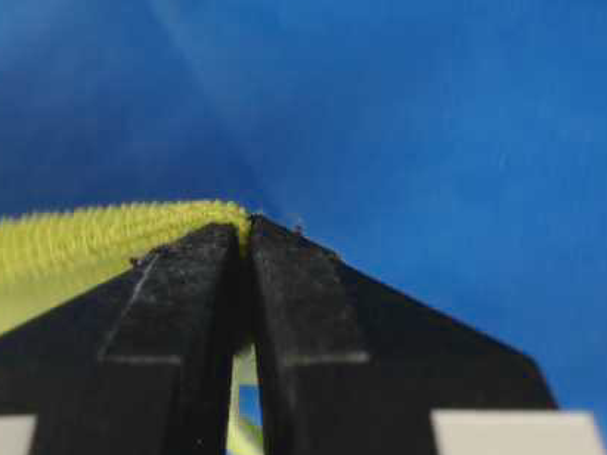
Input: Which one is farther, camera-wise: pixel (324, 223) or pixel (474, 349)?
Output: pixel (324, 223)
Input: How far into the scene is pixel (315, 16), counting from the camera? Round it.
Output: 0.38 m
Input: how far pixel (474, 349) from pixel (87, 300)
Round it.
Output: 0.04 m
Input: How much distance separates the camera from pixel (426, 154)? Round it.
Output: 0.36 m
